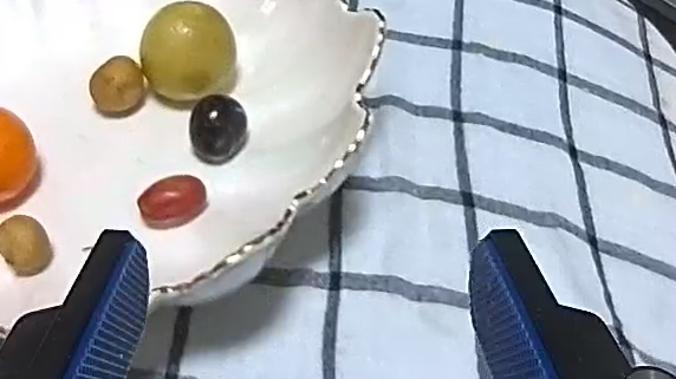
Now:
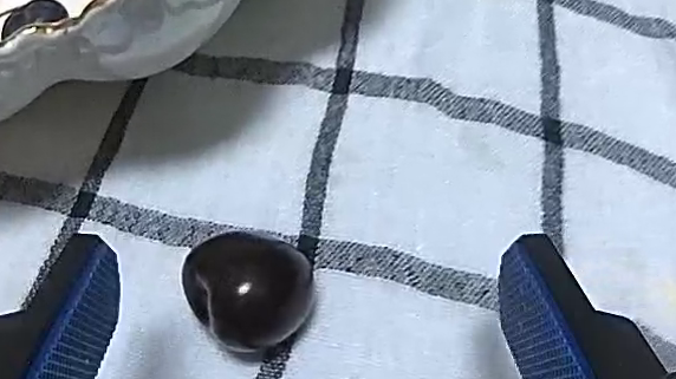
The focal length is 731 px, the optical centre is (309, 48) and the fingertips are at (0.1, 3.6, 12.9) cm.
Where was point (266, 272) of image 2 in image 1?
out of view
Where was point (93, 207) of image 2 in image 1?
out of view
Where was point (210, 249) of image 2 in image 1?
out of view
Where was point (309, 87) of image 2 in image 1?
[312, 287]
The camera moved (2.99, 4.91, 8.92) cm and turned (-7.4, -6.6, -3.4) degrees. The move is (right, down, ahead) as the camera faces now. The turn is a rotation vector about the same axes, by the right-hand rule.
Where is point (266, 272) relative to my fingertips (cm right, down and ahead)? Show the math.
Match in image 1: out of view, so can't triangulate
Depth ≈ 13.9 cm
Right of the camera = (x − centre x) × depth ÷ focal length = (266 − 309) × 13.9 ÷ 731 = -0.8 cm
Down from the camera = (y − centre y) × depth ÷ focal length = (272 − 48) × 13.9 ÷ 731 = 4.3 cm
Offset = (right, down, depth) − fingertips = (-0.8, 4.3, 13.9) − (0.1, 3.6, 12.9) = (-0.9, 0.7, 1.0) cm
If I closed now, would that point be between the fingertips? maybe
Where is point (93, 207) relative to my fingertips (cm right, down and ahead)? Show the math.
Match in image 1: out of view, so can't triangulate
Depth ≈ 17.7 cm
Right of the camera ≈ -5.5 cm
Down from the camera ≈ 4.0 cm
Offset = (right, down, depth) − fingertips = (-5.5, 4.0, 17.7) − (0.1, 3.6, 12.9) = (-5.6, 0.4, 4.8) cm
If I closed now, would that point be between the fingertips? no
